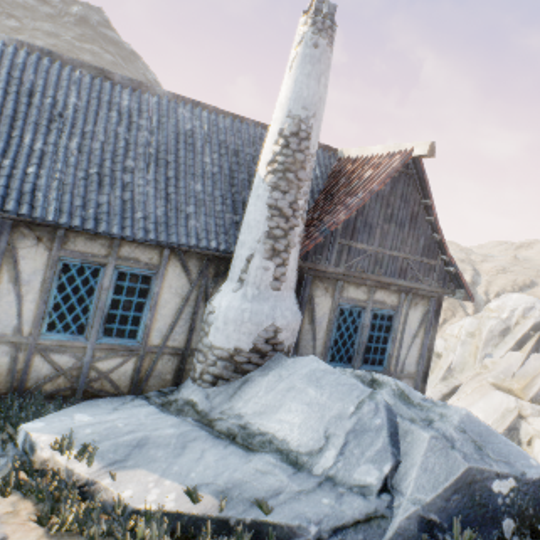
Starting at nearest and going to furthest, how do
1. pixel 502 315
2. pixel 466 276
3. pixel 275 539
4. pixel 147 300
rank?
pixel 275 539 < pixel 147 300 < pixel 502 315 < pixel 466 276

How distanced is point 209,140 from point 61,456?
6.66 metres

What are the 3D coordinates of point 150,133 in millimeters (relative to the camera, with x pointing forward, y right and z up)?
(11058, -2299, 2760)

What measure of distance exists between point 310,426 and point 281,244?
3209mm

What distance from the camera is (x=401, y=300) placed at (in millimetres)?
11854

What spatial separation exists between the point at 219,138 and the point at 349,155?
3306 mm

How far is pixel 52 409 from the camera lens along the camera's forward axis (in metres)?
9.39

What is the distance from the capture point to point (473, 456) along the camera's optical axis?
7260mm

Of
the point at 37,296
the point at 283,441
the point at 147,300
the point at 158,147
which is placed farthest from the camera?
the point at 158,147

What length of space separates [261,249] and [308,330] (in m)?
2.22

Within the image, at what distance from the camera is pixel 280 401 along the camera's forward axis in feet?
28.6

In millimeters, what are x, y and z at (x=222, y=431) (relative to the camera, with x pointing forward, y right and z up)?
(8716, -630, -2397)

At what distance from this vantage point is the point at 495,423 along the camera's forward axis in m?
31.9

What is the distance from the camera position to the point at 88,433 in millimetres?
8205

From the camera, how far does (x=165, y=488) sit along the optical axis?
7083mm

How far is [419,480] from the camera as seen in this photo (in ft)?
23.0

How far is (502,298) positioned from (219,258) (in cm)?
3651

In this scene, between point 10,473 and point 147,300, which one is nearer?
point 10,473

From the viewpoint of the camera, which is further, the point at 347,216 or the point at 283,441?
the point at 347,216

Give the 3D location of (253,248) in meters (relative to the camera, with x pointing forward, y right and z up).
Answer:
(9.79, -0.24, 0.43)

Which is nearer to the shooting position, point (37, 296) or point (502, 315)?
point (37, 296)

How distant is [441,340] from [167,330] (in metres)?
35.9

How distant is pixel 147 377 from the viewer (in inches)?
412
